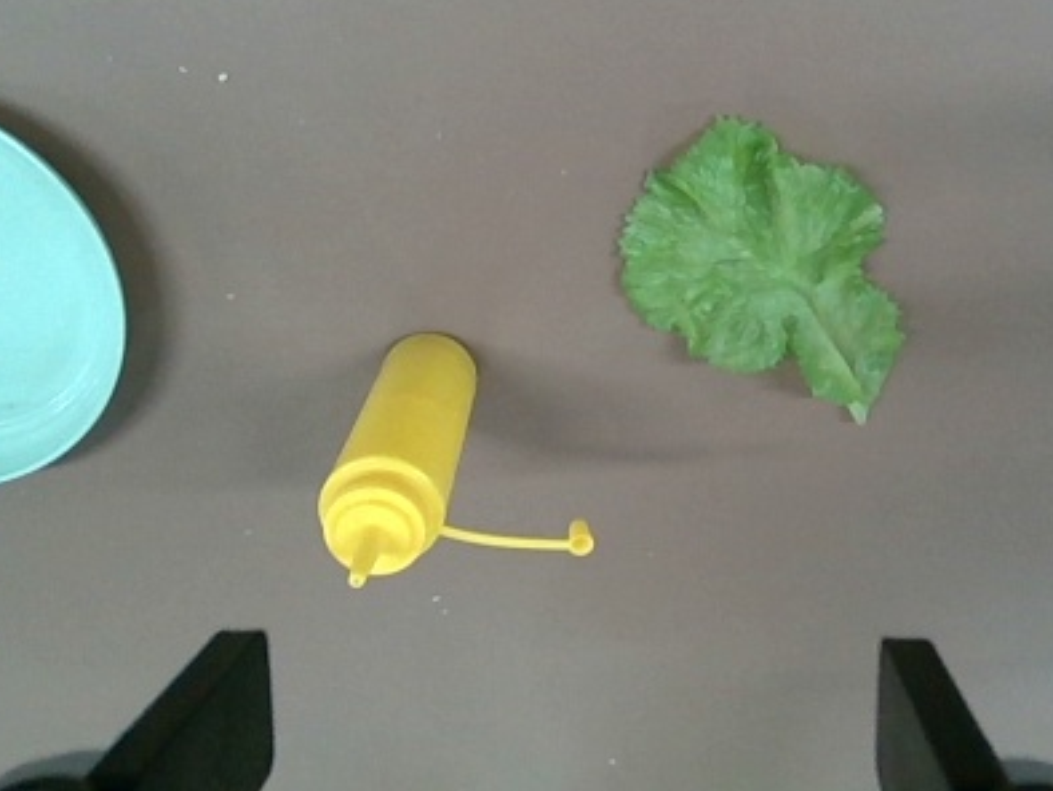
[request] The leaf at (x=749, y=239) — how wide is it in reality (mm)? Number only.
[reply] 144
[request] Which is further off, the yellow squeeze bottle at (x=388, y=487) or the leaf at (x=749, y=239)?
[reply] leaf
